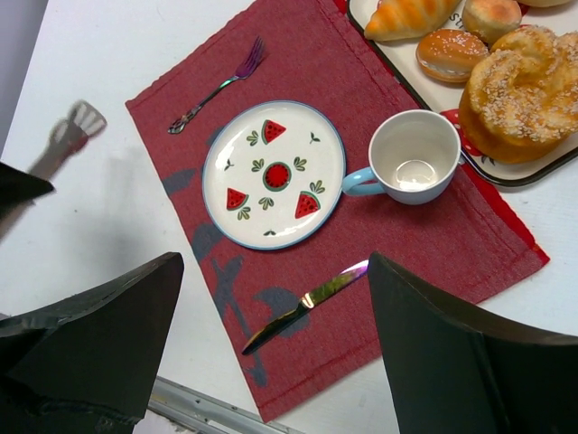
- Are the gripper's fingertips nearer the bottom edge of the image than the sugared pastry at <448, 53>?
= yes
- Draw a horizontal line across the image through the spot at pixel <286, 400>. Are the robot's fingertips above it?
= yes
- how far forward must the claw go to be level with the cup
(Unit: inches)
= 9.0
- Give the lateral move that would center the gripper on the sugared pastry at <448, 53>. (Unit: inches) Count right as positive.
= 7.4
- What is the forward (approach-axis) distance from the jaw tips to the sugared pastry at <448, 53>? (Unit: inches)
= 12.7
